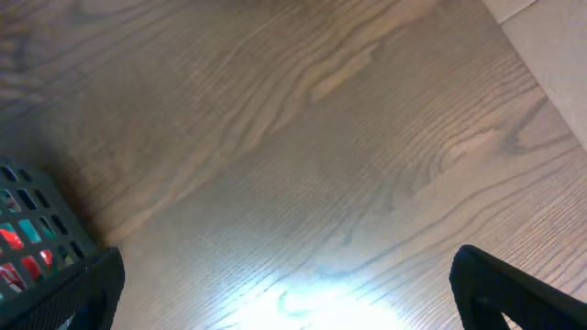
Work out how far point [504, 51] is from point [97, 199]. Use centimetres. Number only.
59
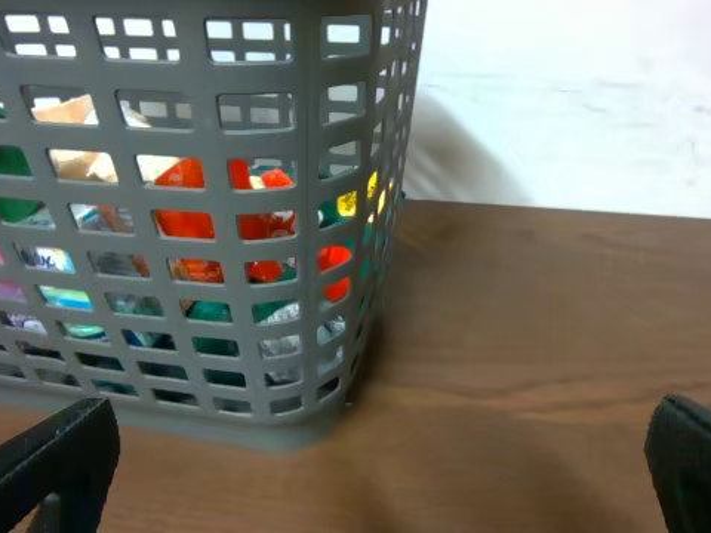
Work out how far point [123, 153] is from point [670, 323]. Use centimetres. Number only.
42
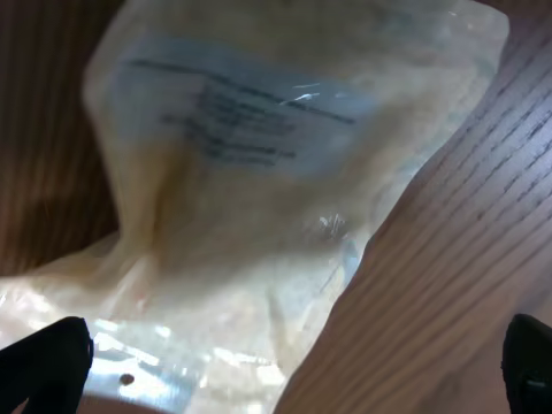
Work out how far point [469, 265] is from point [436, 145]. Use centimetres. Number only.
6
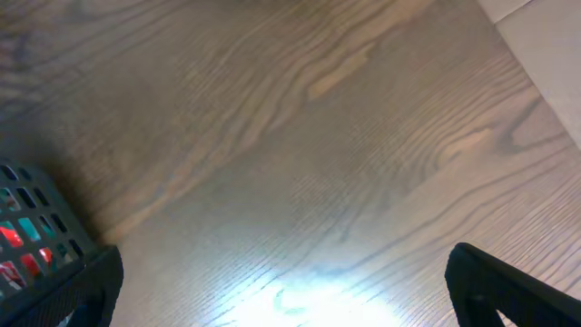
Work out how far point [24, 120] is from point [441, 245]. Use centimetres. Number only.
59
